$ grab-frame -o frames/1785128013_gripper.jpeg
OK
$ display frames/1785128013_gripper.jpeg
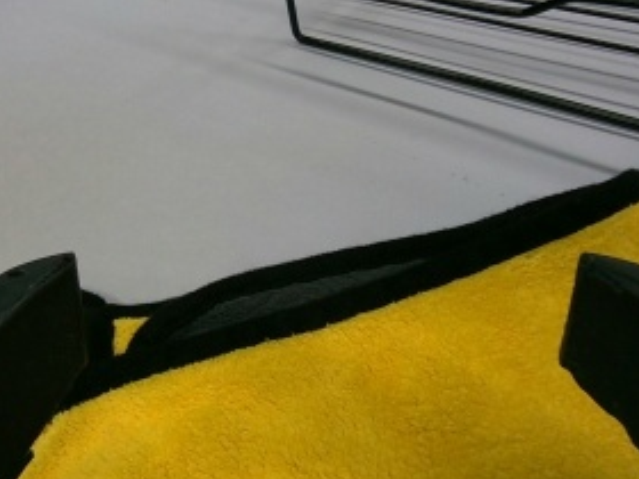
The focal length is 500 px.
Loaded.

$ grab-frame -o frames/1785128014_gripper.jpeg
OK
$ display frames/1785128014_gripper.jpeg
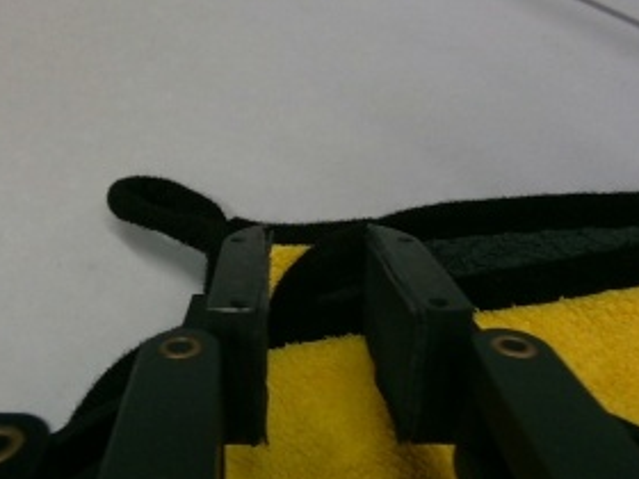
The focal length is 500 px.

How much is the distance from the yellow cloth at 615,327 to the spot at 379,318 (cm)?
4.9 centimetres
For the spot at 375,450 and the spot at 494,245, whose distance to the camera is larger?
the spot at 494,245
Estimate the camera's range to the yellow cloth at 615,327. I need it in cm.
10.2 centimetres
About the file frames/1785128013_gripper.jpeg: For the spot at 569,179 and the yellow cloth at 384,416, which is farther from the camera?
the spot at 569,179
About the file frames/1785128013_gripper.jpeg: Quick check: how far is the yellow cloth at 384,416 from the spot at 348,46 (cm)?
19.5 centimetres
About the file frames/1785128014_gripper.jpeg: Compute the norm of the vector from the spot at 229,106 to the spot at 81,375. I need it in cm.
9.1 centimetres
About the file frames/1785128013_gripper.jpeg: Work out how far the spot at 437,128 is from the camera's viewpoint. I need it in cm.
21.9 centimetres
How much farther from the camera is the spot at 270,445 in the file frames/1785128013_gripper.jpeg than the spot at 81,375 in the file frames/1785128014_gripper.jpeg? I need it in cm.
2.3 centimetres
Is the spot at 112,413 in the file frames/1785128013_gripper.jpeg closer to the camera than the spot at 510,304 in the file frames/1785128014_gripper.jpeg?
no
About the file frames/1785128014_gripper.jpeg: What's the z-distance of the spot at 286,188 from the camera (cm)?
14.2 centimetres
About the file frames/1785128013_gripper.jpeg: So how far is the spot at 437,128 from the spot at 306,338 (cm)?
11.5 centimetres
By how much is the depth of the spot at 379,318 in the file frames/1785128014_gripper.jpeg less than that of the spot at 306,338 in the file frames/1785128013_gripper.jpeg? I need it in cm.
6.6 centimetres
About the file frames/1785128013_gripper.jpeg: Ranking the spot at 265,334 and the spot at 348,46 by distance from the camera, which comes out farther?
the spot at 348,46
